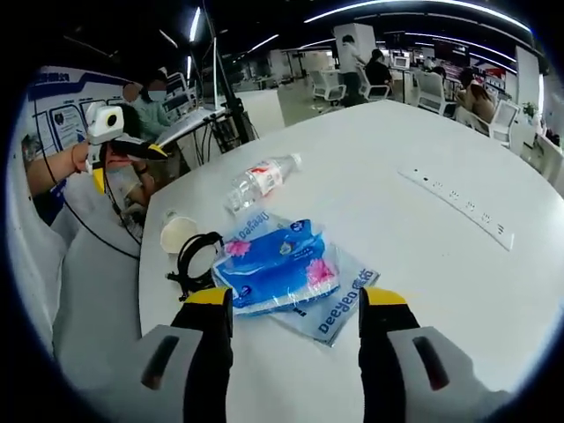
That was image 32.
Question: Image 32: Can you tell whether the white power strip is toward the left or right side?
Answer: right

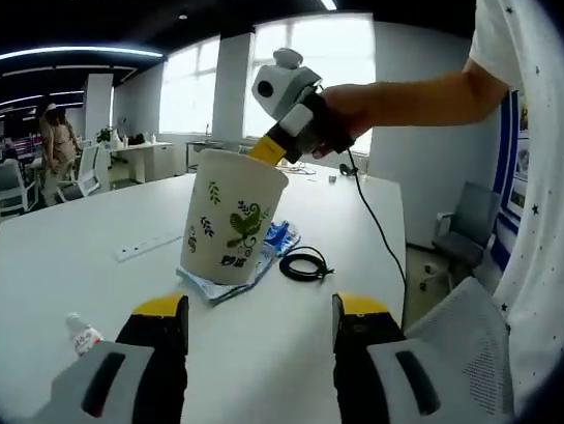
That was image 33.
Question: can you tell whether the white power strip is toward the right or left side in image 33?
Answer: left

